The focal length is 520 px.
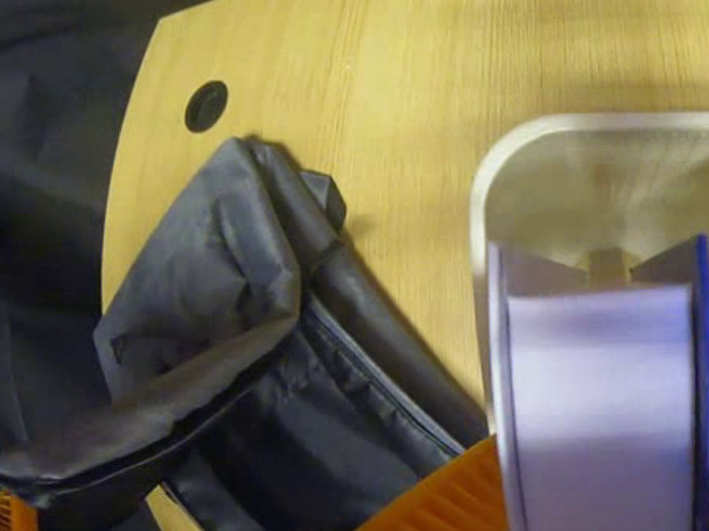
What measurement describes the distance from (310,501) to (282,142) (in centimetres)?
33.8

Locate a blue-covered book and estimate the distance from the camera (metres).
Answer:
[602, 358], 0.082 metres

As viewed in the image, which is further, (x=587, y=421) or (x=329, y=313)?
(x=329, y=313)

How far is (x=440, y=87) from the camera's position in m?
0.380

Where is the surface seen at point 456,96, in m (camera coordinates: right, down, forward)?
(0.074, -0.150, 0.372)

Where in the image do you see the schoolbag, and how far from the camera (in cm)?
[246,374], 37.8 cm

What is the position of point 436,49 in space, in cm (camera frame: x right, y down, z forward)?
(5.5, -20.2, 38.4)

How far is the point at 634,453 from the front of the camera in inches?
3.04

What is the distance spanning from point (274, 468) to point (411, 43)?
409 millimetres

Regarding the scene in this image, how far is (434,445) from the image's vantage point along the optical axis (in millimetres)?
314

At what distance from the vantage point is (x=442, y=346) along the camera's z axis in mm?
356

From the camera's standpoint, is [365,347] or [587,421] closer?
[587,421]

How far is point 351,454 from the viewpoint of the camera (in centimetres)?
34.2

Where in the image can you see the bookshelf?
(590, 187)

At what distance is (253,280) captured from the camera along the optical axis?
370 millimetres

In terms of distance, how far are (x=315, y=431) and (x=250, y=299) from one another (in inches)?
4.51

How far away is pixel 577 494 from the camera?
0.080 metres

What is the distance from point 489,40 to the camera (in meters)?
0.360

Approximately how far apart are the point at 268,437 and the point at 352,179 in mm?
241

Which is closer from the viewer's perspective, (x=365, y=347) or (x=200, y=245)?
(x=365, y=347)
